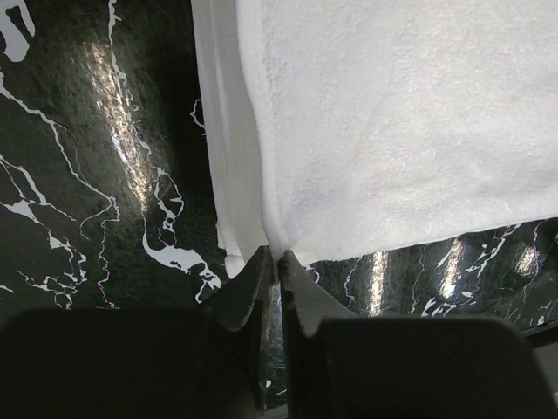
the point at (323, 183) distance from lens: 0.172 metres.
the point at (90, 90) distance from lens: 0.127 metres.
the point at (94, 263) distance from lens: 0.166 metres.
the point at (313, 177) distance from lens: 0.169 metres.
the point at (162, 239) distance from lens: 0.169 metres.
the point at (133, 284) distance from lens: 0.178 metres.
